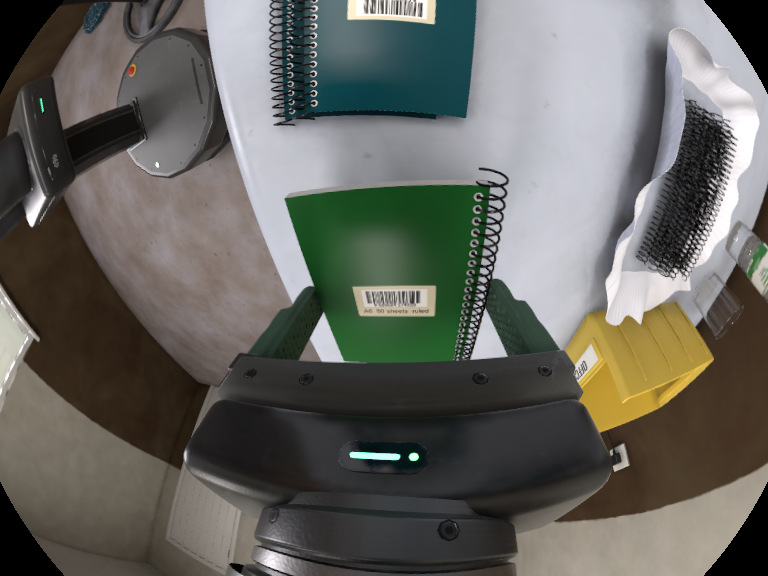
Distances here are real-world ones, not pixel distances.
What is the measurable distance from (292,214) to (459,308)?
11.1 cm

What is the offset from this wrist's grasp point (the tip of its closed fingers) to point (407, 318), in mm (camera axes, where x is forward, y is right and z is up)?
(4, 4, -15)

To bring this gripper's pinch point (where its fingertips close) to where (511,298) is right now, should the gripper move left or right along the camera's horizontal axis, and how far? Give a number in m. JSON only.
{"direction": "right", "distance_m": 0.057}

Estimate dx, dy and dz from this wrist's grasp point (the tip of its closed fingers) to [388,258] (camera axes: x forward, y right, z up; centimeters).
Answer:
(-2.7, -0.9, 2.1)

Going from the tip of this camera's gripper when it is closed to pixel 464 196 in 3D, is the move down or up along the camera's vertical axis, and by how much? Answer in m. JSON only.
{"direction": "up", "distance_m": 0.047}

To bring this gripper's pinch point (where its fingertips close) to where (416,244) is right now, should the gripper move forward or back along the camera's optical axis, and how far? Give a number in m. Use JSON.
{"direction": "back", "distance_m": 0.035}

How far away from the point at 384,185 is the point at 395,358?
0.137m

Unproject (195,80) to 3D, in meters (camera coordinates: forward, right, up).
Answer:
(0.433, -0.546, 0.601)

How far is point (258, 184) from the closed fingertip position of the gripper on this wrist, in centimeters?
14.4

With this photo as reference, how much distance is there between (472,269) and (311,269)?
9.1 cm

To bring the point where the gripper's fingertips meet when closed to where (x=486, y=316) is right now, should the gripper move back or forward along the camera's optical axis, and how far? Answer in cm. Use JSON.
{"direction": "forward", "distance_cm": 10.4}

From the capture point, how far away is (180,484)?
1544mm

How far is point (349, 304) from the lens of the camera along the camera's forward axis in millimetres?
164

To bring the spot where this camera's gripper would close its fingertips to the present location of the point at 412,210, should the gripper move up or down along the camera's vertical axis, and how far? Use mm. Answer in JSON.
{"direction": "up", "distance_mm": 41}

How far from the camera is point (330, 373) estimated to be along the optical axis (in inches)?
2.90

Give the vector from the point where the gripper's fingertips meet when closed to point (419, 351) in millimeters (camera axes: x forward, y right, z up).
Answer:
(29, 15, -43)

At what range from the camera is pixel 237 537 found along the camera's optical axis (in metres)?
1.256

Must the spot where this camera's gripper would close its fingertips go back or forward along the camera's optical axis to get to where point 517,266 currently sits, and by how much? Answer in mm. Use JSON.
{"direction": "forward", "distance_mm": 56}

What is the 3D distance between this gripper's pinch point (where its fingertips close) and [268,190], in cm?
13.5

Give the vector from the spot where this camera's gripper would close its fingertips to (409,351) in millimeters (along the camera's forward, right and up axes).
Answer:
(30, 8, -43)
